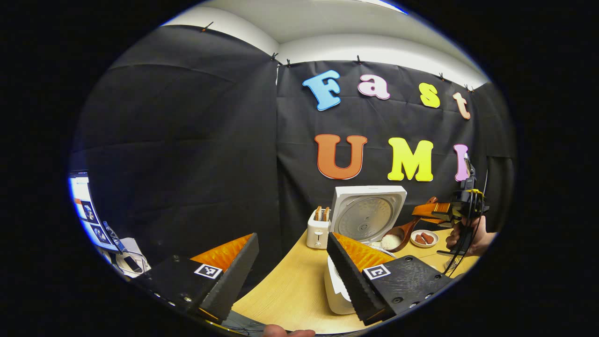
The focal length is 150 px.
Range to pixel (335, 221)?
371 millimetres

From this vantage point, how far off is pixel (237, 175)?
687 millimetres

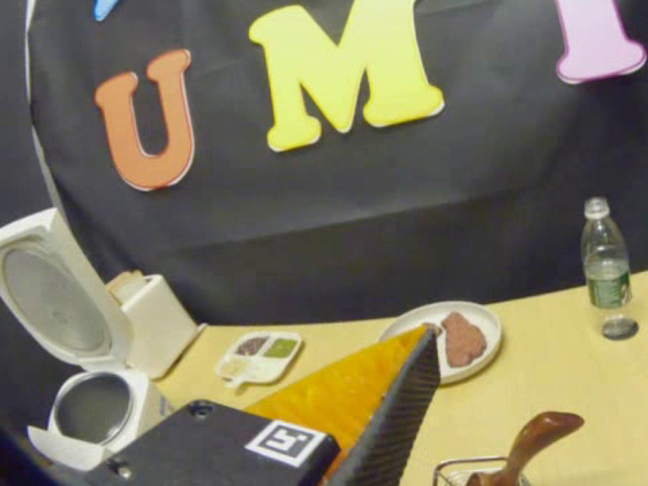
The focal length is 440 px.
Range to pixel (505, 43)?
615 millimetres

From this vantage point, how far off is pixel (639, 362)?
414 millimetres

